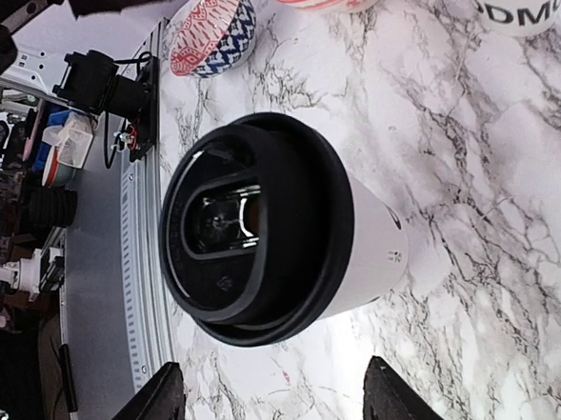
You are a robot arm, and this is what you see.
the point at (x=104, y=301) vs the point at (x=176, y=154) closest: point at (x=176, y=154)
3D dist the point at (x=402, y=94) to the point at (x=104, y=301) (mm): 504
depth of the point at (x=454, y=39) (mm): 183
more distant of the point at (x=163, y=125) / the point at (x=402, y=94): point at (x=163, y=125)
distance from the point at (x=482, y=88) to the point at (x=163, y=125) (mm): 391
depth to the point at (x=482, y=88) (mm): 168
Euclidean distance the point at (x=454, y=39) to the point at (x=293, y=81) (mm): 142
